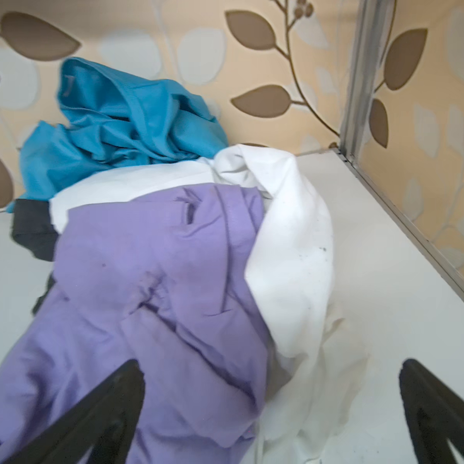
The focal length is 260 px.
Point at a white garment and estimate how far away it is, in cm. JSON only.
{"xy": [282, 245], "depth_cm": 19.8}
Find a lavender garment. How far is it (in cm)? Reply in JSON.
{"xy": [150, 298], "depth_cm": 22.1}
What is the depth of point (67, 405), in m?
0.198
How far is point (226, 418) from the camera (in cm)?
17.7
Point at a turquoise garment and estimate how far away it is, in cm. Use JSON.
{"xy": [137, 121], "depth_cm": 31.6}
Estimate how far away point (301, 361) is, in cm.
19.1
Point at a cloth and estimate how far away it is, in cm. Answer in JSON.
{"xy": [34, 234], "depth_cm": 28.4}
